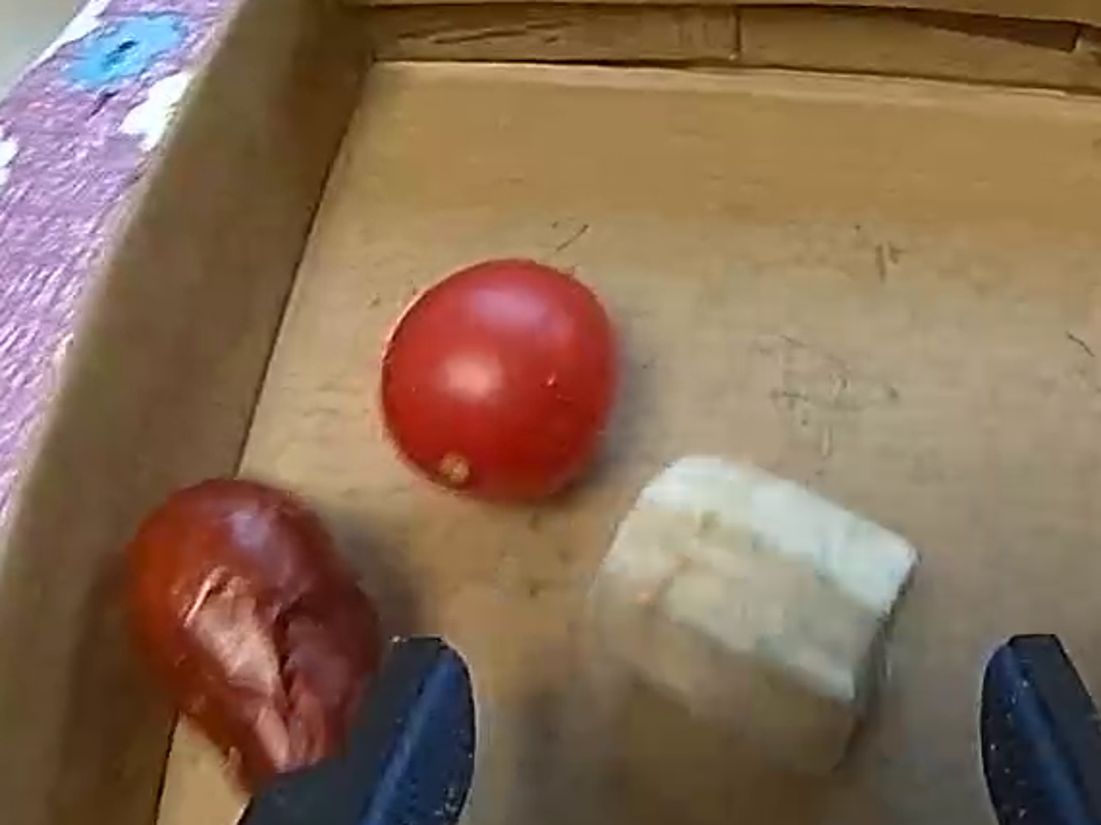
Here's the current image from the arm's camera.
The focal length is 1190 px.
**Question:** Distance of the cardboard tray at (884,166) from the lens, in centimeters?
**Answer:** It's 19.1 cm away.

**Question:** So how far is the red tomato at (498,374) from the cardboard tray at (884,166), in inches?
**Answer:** Approximately 3.1 in.

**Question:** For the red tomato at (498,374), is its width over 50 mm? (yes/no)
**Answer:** no

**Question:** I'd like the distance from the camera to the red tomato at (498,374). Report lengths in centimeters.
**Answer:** Its depth is about 14.3 cm.

